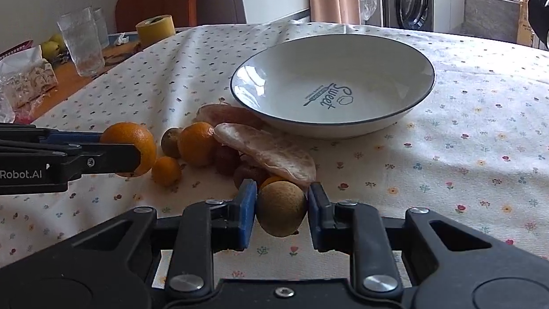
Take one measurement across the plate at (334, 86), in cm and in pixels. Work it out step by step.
True size: about 19.2 cm
Opposite edges: (230, 86), (432, 86)
Size in the image = 432 - 230 = 202 px
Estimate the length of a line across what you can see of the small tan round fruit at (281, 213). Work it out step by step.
True size: about 2.2 cm
Opposite edges: (281, 181), (281, 237)
Size in the image = 237 - 181 = 56 px
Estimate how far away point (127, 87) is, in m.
0.457
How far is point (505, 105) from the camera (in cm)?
29.0
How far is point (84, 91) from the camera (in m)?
0.457
